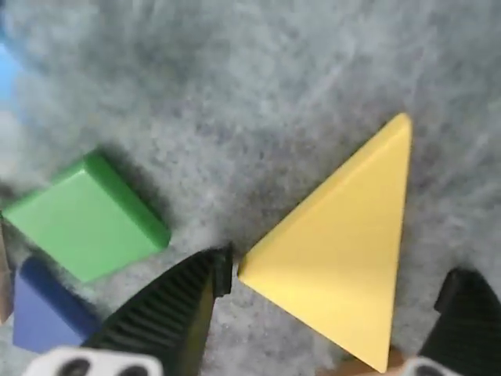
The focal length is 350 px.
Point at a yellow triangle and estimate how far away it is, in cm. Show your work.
Location: (344, 251)
Edge pixels: (271, 229), (400, 243)
Apparent size = sqrt((400 - 271)^2 + (243 - 229)^2) = 130 px
True size ≈ 3.8 cm
Distance = focal length * true size / apparent size = 350 * 3.8 / 130 = 10.2 cm
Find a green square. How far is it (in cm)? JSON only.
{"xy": [82, 220], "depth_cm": 10.8}
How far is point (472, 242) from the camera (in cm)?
10.8
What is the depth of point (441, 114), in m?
0.090
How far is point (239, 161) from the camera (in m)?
0.099
